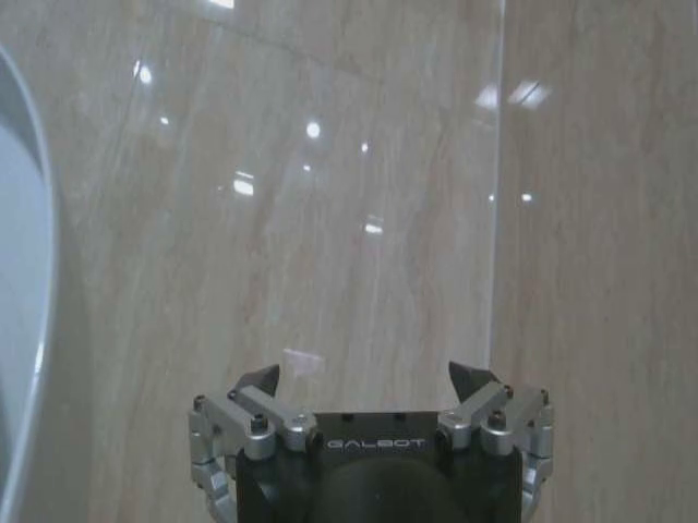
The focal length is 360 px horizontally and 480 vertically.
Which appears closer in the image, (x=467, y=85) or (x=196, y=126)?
(x=196, y=126)

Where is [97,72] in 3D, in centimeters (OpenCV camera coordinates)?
(-31.2, -17.9, 42.4)

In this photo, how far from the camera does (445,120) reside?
0.496 meters

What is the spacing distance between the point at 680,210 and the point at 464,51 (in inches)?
14.01

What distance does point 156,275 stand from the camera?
15.79 inches

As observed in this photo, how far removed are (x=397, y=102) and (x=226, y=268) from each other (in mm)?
284

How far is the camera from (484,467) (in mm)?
112

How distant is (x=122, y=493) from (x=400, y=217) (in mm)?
398

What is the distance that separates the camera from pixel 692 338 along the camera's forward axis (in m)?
0.224

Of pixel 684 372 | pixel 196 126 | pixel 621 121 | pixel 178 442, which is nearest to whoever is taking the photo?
pixel 684 372

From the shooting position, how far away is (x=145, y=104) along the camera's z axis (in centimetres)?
43.0

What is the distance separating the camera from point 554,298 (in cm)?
35.0

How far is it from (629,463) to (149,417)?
44.8 cm

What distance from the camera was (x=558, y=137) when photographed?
0.378m

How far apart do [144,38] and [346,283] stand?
349mm

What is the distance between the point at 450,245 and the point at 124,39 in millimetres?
463

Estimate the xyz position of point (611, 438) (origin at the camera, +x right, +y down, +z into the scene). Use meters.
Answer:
(0.200, 0.100, 0.267)

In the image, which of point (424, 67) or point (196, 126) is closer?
point (196, 126)

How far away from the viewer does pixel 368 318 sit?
17.27 inches

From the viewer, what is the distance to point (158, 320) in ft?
1.305

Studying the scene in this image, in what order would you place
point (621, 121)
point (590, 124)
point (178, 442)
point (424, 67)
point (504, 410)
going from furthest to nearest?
point (424, 67) > point (178, 442) > point (590, 124) > point (621, 121) > point (504, 410)

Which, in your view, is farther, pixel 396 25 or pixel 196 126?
pixel 396 25

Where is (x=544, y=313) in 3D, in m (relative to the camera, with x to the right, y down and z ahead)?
(0.200, 0.036, 0.361)
